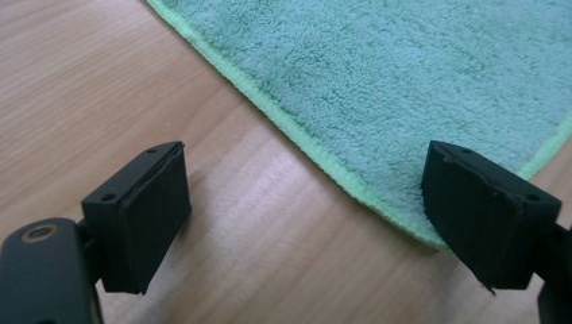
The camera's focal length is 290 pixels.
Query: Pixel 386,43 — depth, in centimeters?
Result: 12.2
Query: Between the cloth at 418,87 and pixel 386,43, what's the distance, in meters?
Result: 0.025
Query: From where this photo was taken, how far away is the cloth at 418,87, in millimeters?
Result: 112
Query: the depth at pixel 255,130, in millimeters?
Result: 113
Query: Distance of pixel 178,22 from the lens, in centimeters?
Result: 13.1
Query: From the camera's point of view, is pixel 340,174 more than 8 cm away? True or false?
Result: True.
